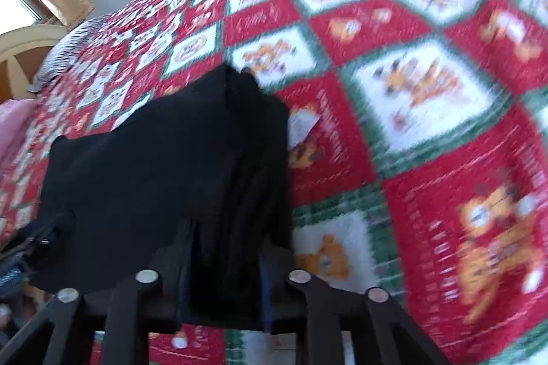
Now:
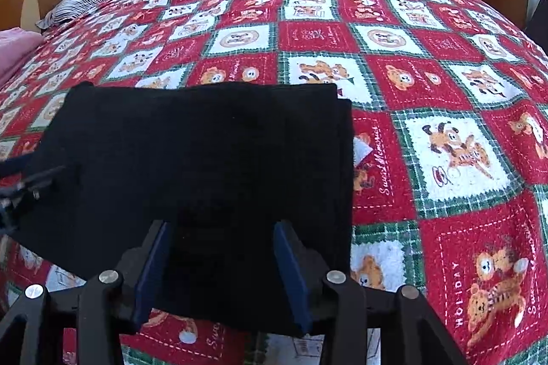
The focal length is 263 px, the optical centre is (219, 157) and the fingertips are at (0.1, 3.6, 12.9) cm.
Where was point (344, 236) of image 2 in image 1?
[291, 220]
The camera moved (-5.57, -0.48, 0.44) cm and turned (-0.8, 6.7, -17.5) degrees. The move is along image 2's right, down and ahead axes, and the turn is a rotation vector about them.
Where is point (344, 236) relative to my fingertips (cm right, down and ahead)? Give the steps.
In image 1: (291, 220)
Lens distortion: too large to triangulate
Depth by eye: about 12.2 cm
Right of the camera: about 6.5 cm
Down from the camera: about 4.1 cm
From the fingertips = (right, down, depth) - fingertips = (6.5, 4.1, 12.2) - (0.1, 3.6, 12.9) = (6.4, 0.5, -0.7) cm
Is that point where the fingertips would close? no
